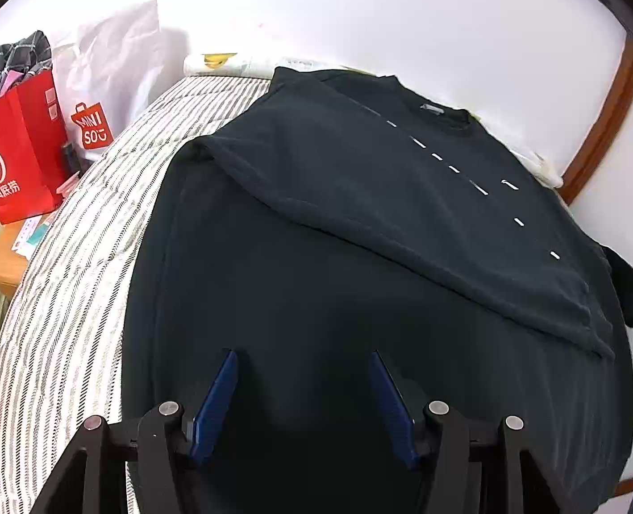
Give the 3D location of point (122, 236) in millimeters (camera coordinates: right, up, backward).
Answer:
(-130, 17, -150)

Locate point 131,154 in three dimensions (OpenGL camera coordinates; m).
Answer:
(-0.177, 0.105, -0.207)

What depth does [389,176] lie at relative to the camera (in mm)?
235

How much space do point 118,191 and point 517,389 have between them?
1.081 ft

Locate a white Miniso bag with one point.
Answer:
(102, 94)

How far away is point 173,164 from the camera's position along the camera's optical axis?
0.595 feet

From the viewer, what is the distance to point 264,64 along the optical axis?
0.362 m

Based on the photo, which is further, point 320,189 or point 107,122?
point 107,122

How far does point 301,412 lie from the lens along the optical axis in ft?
0.354

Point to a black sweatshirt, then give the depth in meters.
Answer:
[352,241], 0.174 meters

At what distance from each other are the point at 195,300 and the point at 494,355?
0.608 ft

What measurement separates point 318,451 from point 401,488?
5.0cm

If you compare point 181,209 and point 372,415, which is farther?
point 181,209

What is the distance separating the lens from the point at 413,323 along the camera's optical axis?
147mm

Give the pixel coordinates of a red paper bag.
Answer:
(12, 152)

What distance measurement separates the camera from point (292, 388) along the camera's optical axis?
0.371ft

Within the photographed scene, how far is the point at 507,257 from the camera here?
0.212m

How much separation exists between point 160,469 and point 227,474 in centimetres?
5.9

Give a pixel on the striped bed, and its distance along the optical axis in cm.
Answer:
(84, 251), 13.6 cm

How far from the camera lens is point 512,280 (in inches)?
7.57

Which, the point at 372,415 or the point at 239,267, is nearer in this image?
the point at 372,415
